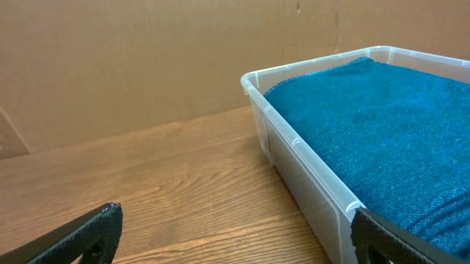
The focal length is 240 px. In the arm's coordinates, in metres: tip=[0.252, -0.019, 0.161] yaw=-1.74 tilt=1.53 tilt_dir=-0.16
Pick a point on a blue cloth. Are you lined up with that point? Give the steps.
Blue cloth: pixel (377, 114)
Spot straight below the gripper: below the picture
Error right in the picture: about 0.142 m
Error up in the picture: about 0.159 m
Picture right, in the arm's axes = (cos(yaw), sin(yaw)) = (cos(-1.74), sin(-1.74)) = (-0.168, -0.986)
Picture up, in the arm's axes = (-sin(yaw), cos(yaw)) = (0.986, -0.168)
Move = error right * picture right + error up * picture up = 0.142 * (-0.168, -0.986) + 0.159 * (0.986, -0.168) = (0.133, -0.167) m
Goal = tip + move = (0.252, -0.019) + (0.133, -0.167) = (0.385, -0.186) m
Distance to move = sqrt(0.133^2 + (-0.167)^2) = 0.213 m
Lined up (within 0.02 m)? 0.213 >= 0.02, so no
